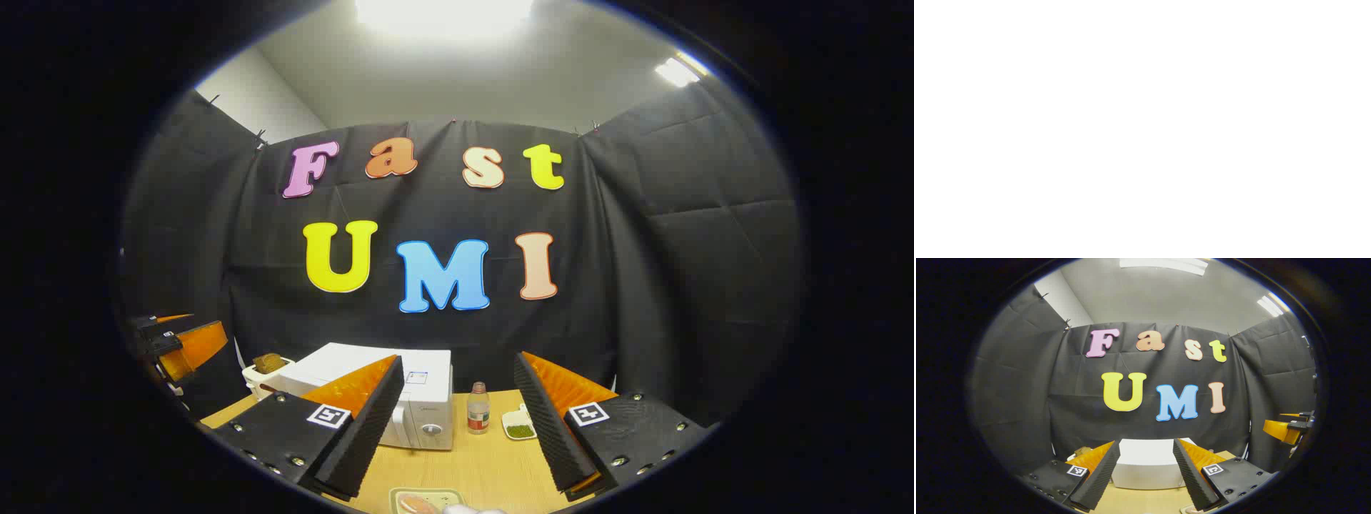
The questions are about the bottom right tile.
Give me the range from the camera to the point at x=1055, y=366. Give it in cm.
79.8 cm
Which sits further from the lens, the point at x=1221, y=463 or the point at x=1176, y=368?
the point at x=1176, y=368
Taking depth into account, what's the distance between the point at x=1150, y=351 and the point at x=1098, y=436? Give it in cm.
90.2 cm
What's the distance from my viewpoint to the point at x=1126, y=332? Give it in cm.
102.8 cm
Looking at this photo, what's the depth of the point at x=1098, y=436? Give it in cm.
75.7 cm
Give the depth of the point at x=1128, y=355 relative to the camera. Give it in cm.
96.0 cm
Estimate depth: the point at x=1150, y=351. Give it in cm.
98.2 cm
I'd like to know the distance between the point at x=1128, y=355 and the point at x=1126, y=332. Give it in cm.
30.5 cm
